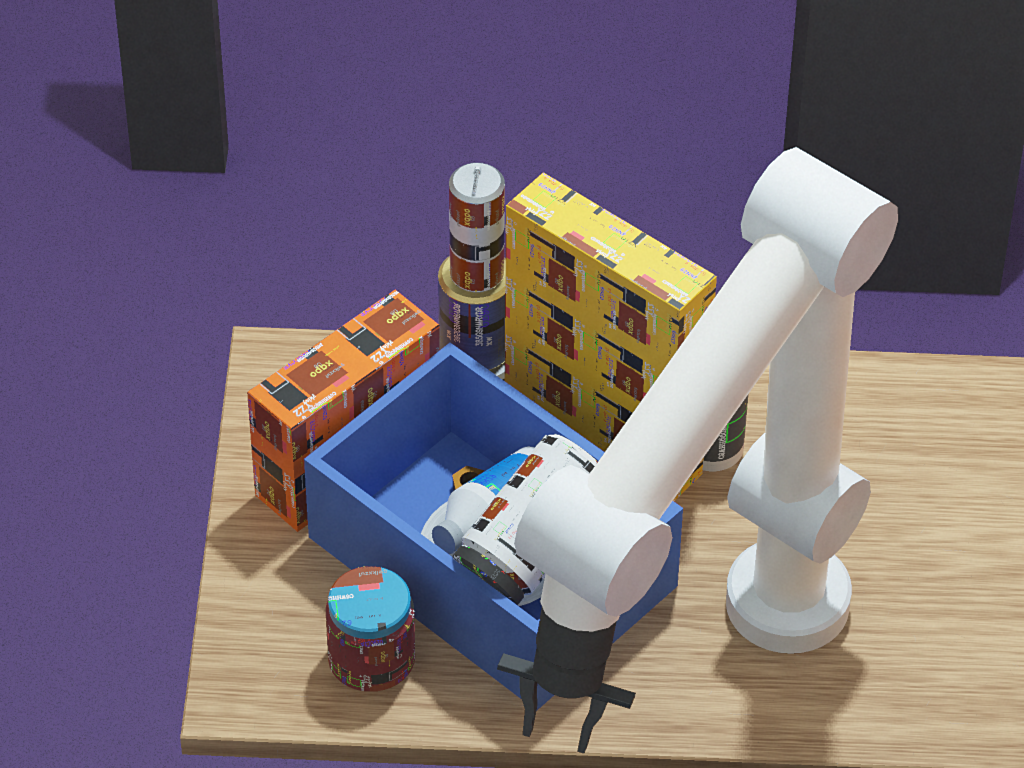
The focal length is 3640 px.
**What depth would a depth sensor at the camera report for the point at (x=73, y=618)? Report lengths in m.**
4.52 m

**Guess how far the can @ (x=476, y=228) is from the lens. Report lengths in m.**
3.46 m

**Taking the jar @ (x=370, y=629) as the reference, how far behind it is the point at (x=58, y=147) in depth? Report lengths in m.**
1.71 m

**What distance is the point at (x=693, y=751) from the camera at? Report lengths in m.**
3.36 m

